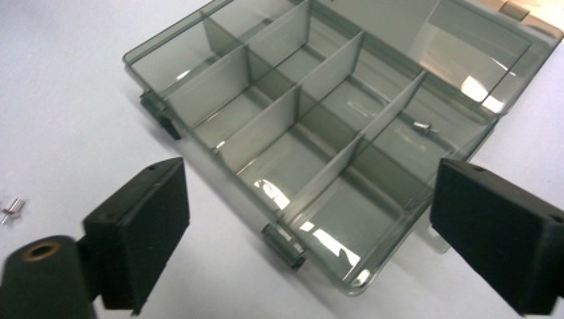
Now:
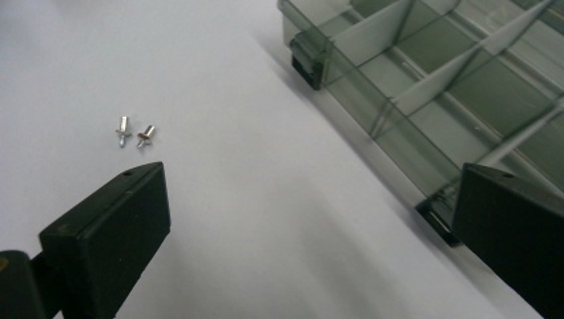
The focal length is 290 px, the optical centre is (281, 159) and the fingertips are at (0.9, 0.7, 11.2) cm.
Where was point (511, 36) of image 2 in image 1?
[341, 67]
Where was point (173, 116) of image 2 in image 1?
[43, 184]
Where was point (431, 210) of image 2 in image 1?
[268, 235]
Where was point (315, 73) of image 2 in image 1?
[167, 127]
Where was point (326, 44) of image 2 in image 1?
[163, 103]
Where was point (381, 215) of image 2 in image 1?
[238, 250]
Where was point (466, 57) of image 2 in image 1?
[289, 97]
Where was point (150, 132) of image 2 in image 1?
[14, 206]
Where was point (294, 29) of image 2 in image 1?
[140, 91]
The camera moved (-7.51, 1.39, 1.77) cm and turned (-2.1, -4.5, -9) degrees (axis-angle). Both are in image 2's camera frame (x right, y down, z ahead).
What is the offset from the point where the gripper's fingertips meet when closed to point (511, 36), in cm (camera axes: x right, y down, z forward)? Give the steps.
Match in image 1: (341, 67)
Lens distortion: small
Without the rotation = (341, 67) rotated by (2.1, 4.5, 9) degrees = (381, 66)
Parallax in x = 381 - 511 = -130 px
Pixels from centre = 381 - 281 = 100 px
Depth = (focal length * move right - pixels from centre * move ahead) / parallax = (290 * (-7.51) - 100 * 1.77) / (-130) = (-2177.9 - 177) / (-130) = -2354.9 / (-130) = 18.1 cm
Right of the camera ≈ 14.5 cm
Down from the camera ≈ -7.8 cm
From the fingertips = (right, down, depth) - fingertips = (14.5, -7.8, 18.1) - (0.9, 0.7, 11.2) = (13.6, -8.5, 6.9) cm
Would closing now pinch that exact spot? no
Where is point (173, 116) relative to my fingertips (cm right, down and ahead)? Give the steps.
Match in image 1: (43, 184)
Lens distortion: small
Without the rotation = (43, 184) rotated by (2.1, 4.5, 9) degrees = (79, 139)
Parallax in x = 79 - 173 = -94 px
Pixels from centre = 79 - 281 = -202 px
Depth = (focal length * move right - pixels from centre * move ahead) / parallax = (290 * (-7.51) - (-202) * 1.77) / (-94) = (-2177.9 - (-357.54)) / (-94) = -1820.36 / (-94) = 19.4 cm
Right of the camera = (x - centre x) * depth / focal length = (173 - 281) * 19.4 / 290 = -7.2 cm
Down from the camera = (y - centre y) * depth / focal length = (116 - 159) * 19.4 / 290 = -2.9 cm
From the fingertips = (right, down, depth) - fingertips = (-7.2, -2.9, 19.4) - (0.9, 0.7, 11.2) = (-8.1, -3.6, 8.2) cm
Would closing now pinch that exact spot? no
